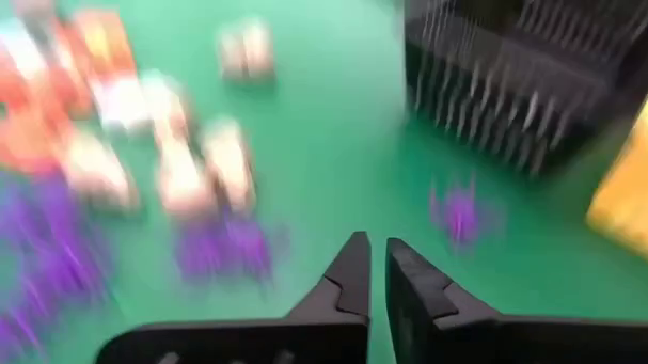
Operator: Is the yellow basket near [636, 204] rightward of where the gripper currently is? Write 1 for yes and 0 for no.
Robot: 1
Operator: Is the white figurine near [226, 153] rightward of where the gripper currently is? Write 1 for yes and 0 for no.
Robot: 0
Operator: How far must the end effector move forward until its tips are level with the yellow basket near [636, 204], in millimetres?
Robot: Approx. 38 mm.
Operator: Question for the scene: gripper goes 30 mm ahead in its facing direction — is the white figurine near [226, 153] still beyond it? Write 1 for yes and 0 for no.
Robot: 1
